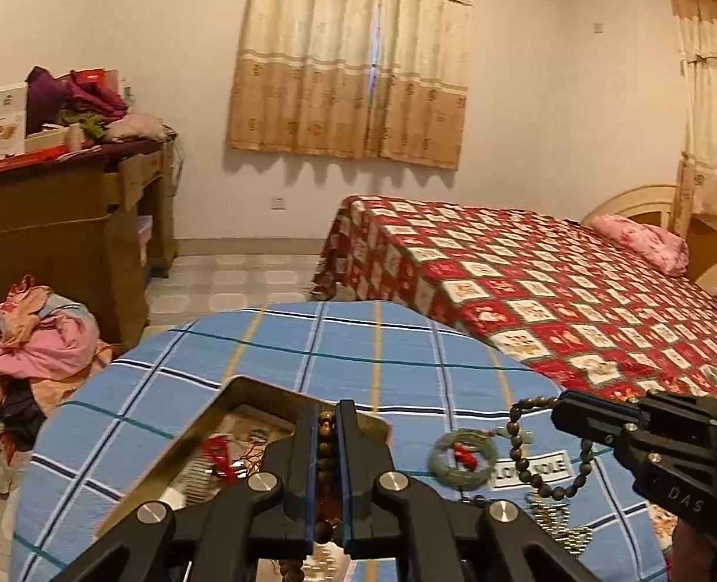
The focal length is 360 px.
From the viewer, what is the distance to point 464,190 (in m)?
2.462

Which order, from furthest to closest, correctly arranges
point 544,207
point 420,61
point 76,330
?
1. point 544,207
2. point 420,61
3. point 76,330

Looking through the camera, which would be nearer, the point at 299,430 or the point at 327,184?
the point at 299,430

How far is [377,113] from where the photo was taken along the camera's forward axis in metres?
2.009

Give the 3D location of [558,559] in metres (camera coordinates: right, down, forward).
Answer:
(0.041, 0.051, 0.047)

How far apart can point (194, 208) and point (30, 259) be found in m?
1.277

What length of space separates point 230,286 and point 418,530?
1.909m

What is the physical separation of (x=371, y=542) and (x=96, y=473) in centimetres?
26.6

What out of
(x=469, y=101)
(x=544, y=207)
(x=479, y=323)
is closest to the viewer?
(x=479, y=323)

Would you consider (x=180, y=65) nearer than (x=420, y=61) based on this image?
Yes

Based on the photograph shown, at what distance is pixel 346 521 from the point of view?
2.62 inches

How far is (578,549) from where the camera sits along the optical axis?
19.4cm

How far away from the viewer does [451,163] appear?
2.290m

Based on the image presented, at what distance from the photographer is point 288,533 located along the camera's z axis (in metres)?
0.061

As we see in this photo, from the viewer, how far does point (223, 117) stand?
1.827m

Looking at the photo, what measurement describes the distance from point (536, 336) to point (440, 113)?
6.586ft

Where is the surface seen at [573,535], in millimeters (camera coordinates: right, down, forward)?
(192, 200, 211)

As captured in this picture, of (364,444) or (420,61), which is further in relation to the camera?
(420,61)

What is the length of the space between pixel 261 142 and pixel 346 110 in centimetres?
53.6

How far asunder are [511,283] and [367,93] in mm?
1717

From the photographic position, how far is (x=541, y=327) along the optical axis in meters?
0.570

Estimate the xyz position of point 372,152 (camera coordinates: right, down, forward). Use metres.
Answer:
(0.100, -0.863, 2.113)

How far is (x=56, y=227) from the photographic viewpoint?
816 mm
